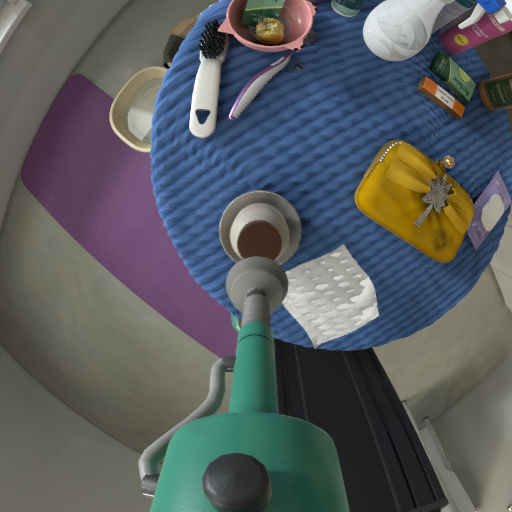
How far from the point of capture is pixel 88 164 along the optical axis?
0.917 m

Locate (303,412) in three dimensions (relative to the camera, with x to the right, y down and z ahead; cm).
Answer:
(9.9, 32.6, 48.1)

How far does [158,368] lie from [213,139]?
126.2 centimetres

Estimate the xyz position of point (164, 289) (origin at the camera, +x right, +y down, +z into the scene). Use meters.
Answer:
(-0.392, 0.144, 1.087)

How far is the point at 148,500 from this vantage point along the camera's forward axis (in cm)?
126.9

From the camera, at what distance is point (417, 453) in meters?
0.333

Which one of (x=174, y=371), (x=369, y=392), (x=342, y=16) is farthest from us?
(x=174, y=371)

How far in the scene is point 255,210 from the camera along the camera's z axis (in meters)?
0.307

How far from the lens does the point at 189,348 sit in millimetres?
1191

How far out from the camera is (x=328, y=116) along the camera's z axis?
0.320 metres

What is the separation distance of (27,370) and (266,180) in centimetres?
225.3

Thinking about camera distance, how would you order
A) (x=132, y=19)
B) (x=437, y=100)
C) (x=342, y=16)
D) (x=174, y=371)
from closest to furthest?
(x=342, y=16)
(x=437, y=100)
(x=132, y=19)
(x=174, y=371)

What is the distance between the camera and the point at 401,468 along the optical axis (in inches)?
12.34

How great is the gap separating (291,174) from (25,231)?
1421mm

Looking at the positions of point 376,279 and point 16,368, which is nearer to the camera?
point 376,279

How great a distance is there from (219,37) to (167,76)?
92mm

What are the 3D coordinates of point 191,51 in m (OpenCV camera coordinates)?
(-0.091, -0.289, 0.290)

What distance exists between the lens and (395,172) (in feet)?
0.978

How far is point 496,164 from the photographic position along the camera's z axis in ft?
1.059

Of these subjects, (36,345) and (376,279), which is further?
(36,345)

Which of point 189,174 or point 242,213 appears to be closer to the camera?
point 242,213

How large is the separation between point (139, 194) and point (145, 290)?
1.365 feet

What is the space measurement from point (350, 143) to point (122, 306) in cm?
117.1
